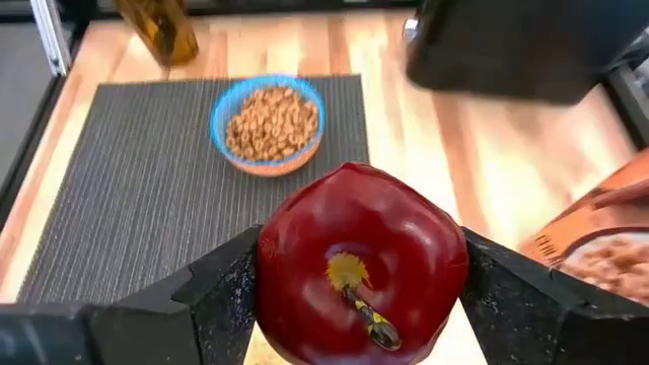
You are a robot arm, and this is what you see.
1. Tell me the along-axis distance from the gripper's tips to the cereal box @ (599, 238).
approx. 13.7 cm
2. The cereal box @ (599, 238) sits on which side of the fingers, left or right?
right
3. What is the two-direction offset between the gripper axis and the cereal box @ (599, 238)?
right 21.1 cm and down 7.8 cm
